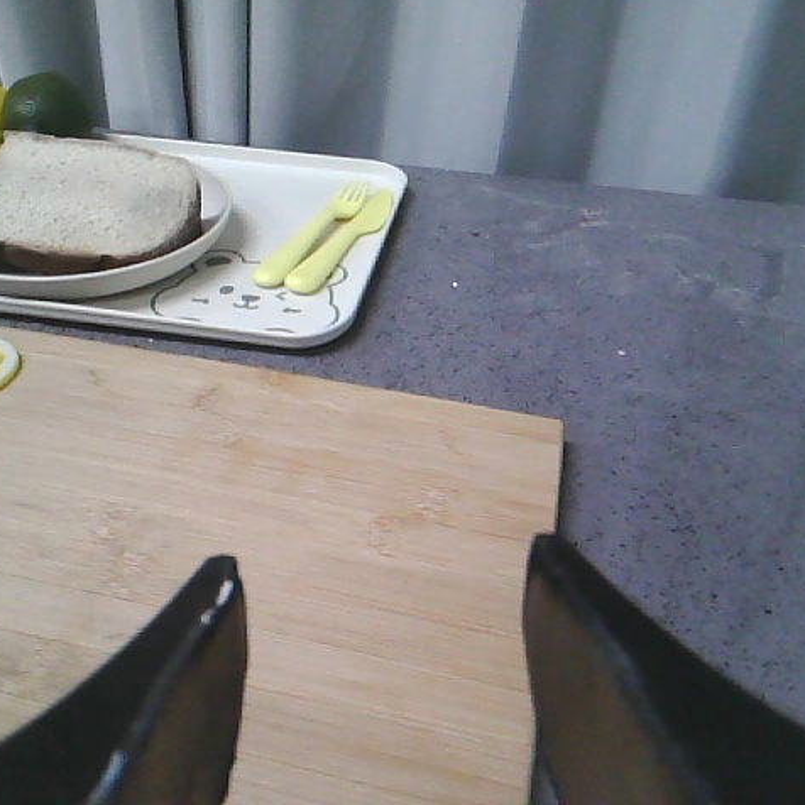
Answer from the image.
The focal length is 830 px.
Q: Looking at the gripper, is the tray @ (x=213, y=301) off to its left or its right?
A: Left.
Q: Is 10 cm more than the distance from the fingertips to the wooden cutting board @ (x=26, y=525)? Return a boolean.
A: False
Q: left or right for the plate @ (x=88, y=284)
A: Left for the plate @ (x=88, y=284).
